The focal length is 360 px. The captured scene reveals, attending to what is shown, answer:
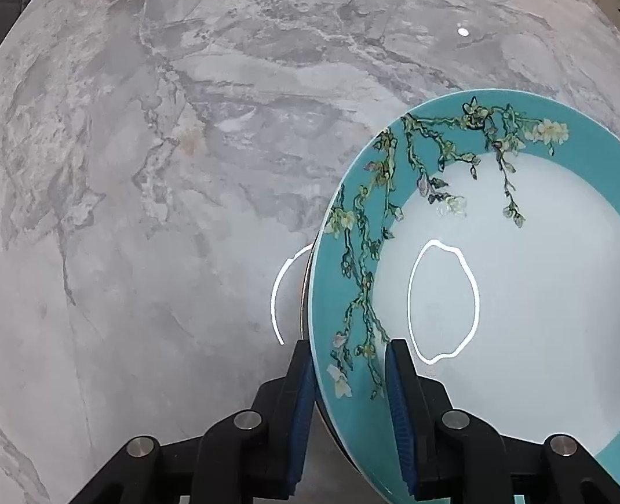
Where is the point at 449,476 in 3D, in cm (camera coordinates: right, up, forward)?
(2.8, -4.7, 6.0)

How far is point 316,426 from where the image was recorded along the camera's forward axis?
0.161 meters

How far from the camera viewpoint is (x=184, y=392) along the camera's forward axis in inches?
6.53

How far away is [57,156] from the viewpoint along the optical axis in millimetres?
216

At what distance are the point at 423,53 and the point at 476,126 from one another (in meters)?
0.148

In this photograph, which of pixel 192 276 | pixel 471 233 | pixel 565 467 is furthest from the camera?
pixel 192 276

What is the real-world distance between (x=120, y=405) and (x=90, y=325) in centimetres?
4.8

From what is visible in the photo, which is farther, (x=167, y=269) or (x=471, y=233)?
(x=167, y=269)

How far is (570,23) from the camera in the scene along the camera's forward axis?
288 mm

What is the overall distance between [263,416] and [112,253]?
159 mm

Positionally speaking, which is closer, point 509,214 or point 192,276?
point 509,214

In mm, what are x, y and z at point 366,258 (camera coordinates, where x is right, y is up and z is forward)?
(22, -2, 137)

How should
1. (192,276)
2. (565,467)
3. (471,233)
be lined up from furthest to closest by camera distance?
(192,276)
(471,233)
(565,467)

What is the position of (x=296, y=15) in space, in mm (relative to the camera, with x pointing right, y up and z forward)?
(-17, 201, 259)

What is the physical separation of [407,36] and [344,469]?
0.308m

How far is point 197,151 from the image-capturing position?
8.33 inches

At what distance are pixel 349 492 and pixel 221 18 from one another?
35.5cm

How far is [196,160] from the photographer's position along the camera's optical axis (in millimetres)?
209

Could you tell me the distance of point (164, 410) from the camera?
16.3cm

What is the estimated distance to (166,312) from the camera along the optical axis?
179mm

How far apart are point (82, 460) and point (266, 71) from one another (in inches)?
11.02

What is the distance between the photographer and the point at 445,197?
147 mm
